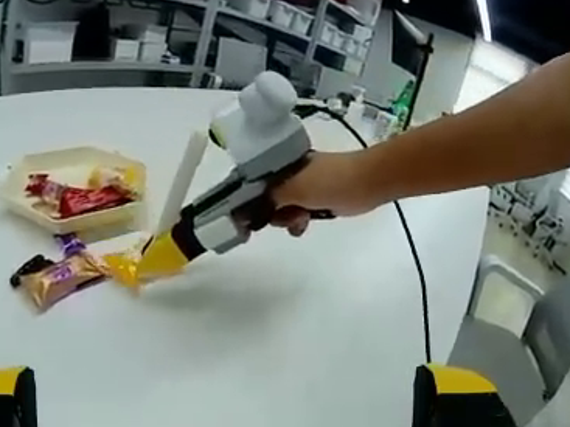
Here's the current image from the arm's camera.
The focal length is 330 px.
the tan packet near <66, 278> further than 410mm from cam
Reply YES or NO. NO
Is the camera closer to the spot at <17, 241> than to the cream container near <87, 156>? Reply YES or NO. YES
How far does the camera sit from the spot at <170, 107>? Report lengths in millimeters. About 905mm
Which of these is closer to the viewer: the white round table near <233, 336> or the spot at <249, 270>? The white round table near <233, 336>
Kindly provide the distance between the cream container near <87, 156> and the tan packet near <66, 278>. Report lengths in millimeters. About 278mm
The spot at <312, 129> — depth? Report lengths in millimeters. About 1155mm
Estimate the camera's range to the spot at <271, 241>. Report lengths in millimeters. About 439mm
